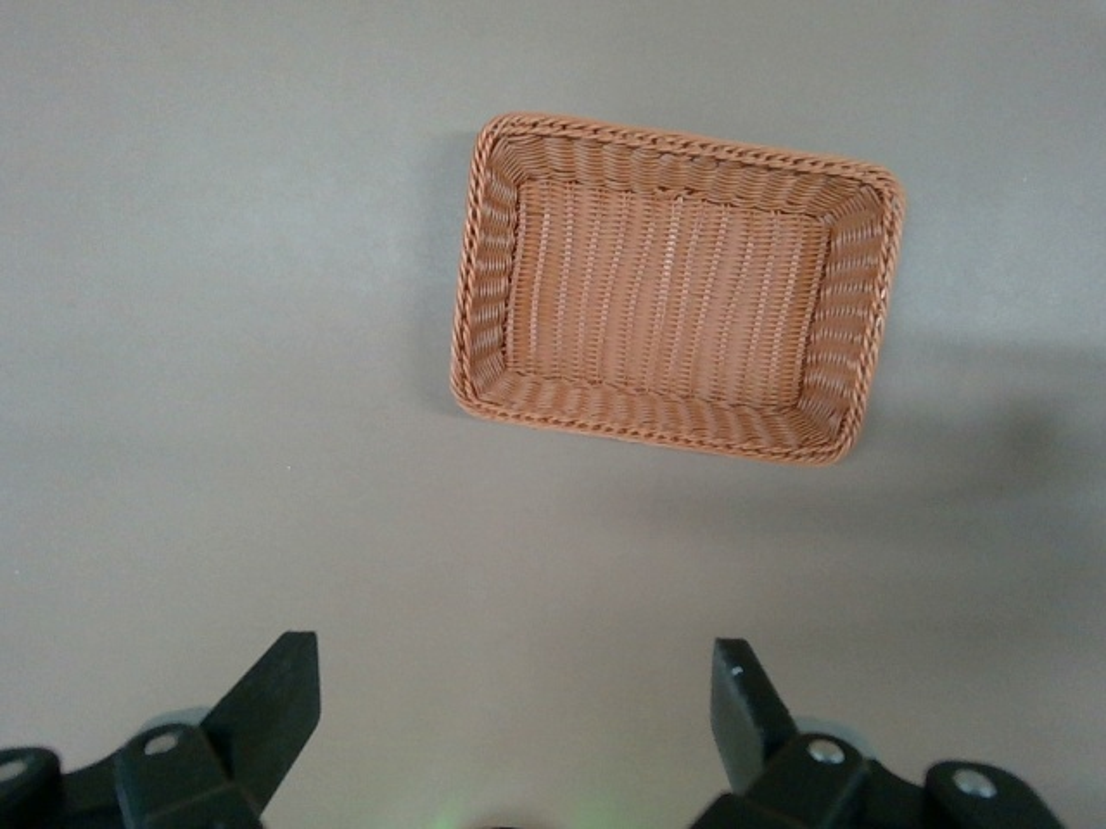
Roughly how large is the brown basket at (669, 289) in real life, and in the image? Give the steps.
Real span: about 34.3 cm
Opposite edges: (461, 258), (884, 320)
Span in pixels = sqrt((884 - 461)^2 + (320 - 258)^2) = 428 px
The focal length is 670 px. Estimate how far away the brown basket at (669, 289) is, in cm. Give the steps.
Distance = focal length * real span / span in pixels = 670 * 34.3 / 428 = 53.7 cm
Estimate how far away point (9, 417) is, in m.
0.628
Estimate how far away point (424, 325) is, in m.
0.606
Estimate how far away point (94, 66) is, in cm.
57.3
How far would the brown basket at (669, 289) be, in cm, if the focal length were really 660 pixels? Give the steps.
Distance = focal length * real span / span in pixels = 660 * 34.3 / 428 = 52.9 cm
